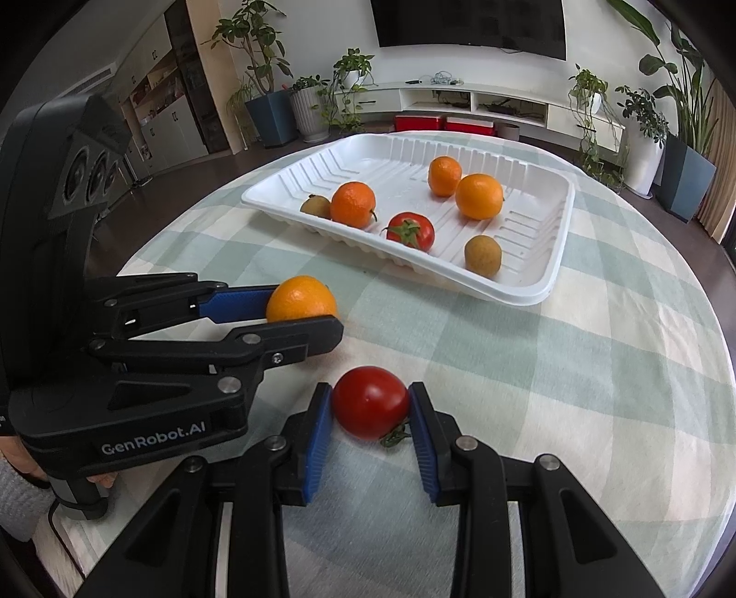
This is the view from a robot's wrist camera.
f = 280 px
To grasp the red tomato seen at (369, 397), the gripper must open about 3.0 centimetres.
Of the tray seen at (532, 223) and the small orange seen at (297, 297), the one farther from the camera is the tray.
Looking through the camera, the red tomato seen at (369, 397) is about 10.4 centimetres away.
